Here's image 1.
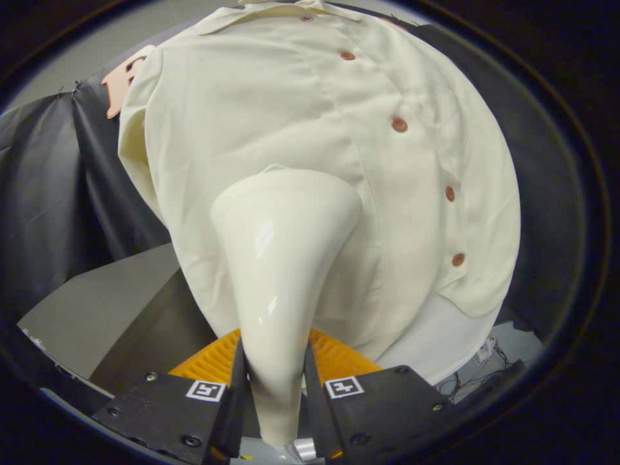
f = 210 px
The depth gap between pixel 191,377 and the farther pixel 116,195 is 388 millimetres.
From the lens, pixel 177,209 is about 155 millimetres away.
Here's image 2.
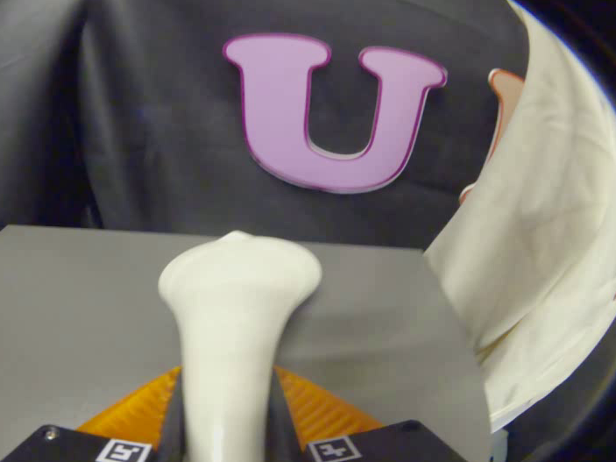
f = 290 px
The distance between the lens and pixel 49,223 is 359 millimetres.
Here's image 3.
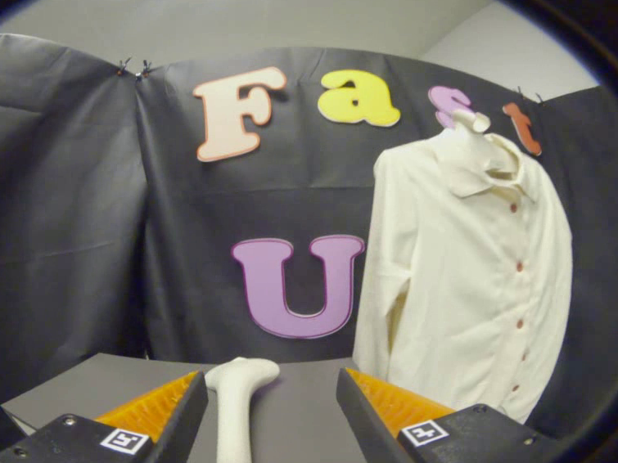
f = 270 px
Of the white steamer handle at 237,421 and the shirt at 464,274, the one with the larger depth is the shirt.
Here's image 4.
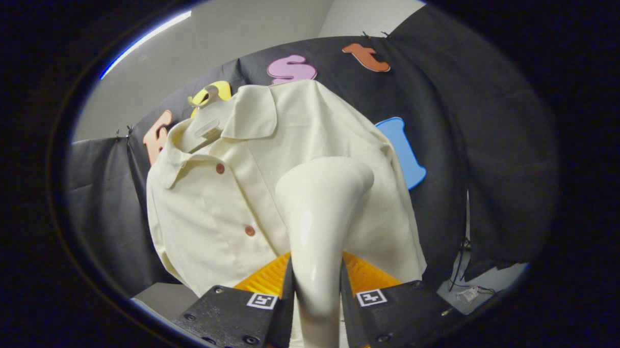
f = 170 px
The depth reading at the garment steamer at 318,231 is 108 millimetres.
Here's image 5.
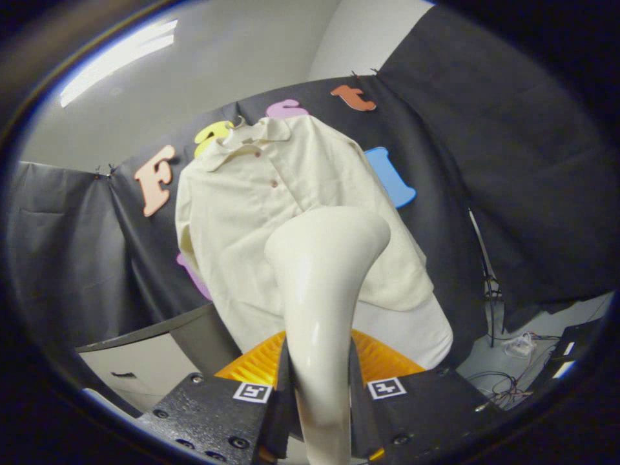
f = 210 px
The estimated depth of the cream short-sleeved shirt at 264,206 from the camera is 392 millimetres.
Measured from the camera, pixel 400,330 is 315 millimetres away.
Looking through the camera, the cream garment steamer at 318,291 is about 111 millimetres away.
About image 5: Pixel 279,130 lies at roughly 452 millimetres from the camera.
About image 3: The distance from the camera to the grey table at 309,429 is 223 millimetres.
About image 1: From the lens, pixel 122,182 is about 446 millimetres away.
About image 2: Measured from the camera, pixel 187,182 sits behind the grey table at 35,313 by 345 millimetres.
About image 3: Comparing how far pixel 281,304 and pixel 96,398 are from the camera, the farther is pixel 281,304.
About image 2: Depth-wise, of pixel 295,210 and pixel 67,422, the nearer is pixel 67,422.
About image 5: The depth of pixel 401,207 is 776 millimetres.
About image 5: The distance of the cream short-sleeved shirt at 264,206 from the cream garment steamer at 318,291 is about 310 millimetres.
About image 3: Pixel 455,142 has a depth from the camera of 377 millimetres.
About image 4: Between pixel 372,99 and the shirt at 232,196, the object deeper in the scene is pixel 372,99.
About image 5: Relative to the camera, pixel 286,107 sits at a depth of 873 millimetres.
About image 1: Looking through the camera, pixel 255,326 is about 101 millimetres away.
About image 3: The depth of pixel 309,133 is 715 millimetres.
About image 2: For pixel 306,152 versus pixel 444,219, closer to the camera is pixel 306,152.
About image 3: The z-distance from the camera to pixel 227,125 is 700 millimetres.
